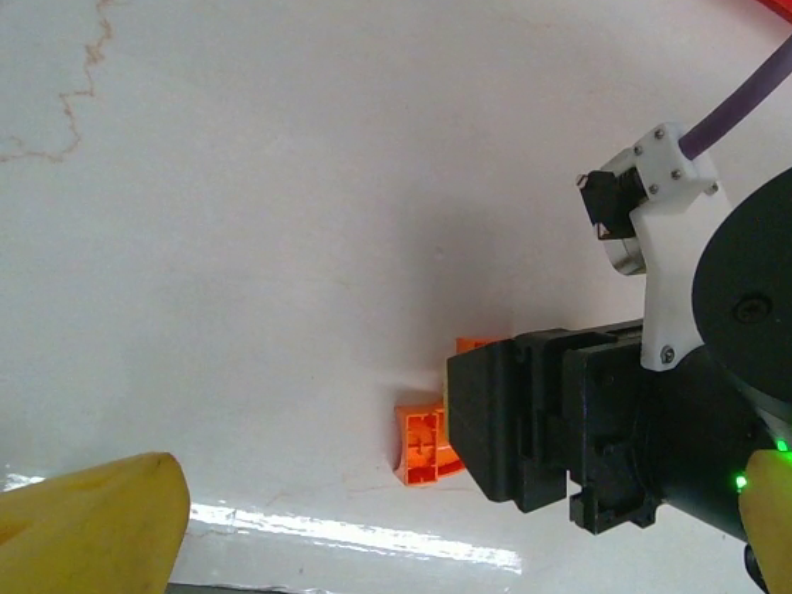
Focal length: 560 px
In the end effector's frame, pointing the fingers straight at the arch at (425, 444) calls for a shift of 1.5 centimeters to the left and 10.5 centimeters down.
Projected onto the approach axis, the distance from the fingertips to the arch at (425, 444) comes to 12.2 centimeters.
